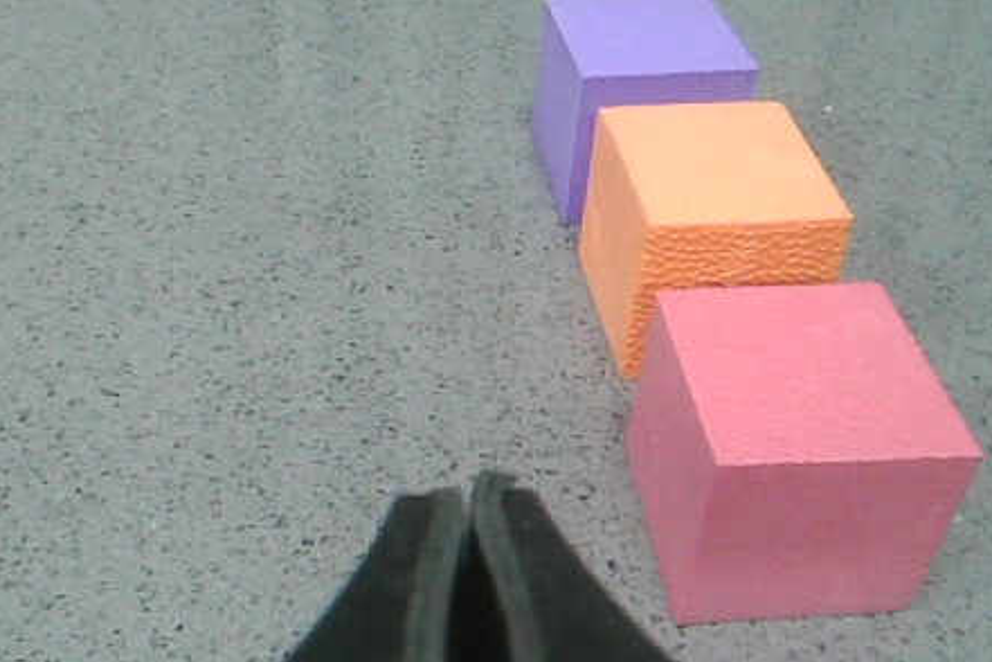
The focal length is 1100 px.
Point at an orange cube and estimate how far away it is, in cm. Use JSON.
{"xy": [714, 194], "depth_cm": 31.2}
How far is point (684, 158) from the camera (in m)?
0.325
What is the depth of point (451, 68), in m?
0.483
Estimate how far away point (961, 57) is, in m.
0.505
